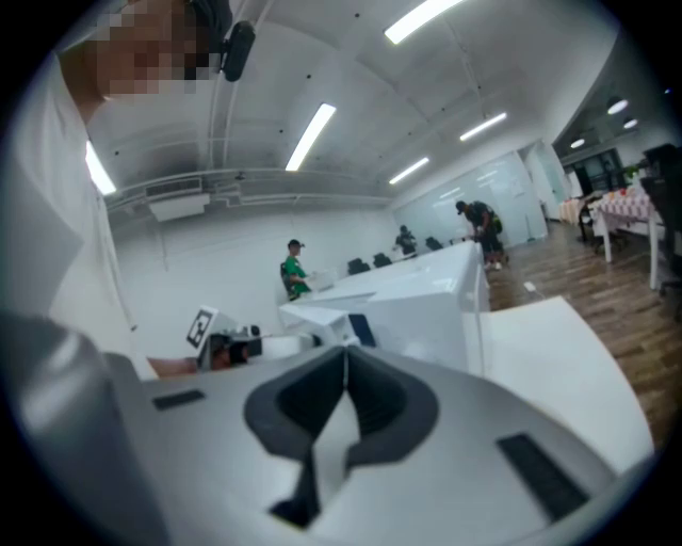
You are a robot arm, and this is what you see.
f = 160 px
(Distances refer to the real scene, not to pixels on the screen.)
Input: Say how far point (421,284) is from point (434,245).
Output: 16 feet
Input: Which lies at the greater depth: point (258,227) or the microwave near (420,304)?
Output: point (258,227)
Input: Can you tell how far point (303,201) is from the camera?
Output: 12 feet
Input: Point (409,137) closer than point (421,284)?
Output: no
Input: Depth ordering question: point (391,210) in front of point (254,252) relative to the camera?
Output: no
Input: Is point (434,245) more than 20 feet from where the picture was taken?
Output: no
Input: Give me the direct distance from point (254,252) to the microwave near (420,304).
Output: 11 feet
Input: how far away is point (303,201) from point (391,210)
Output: 12 feet
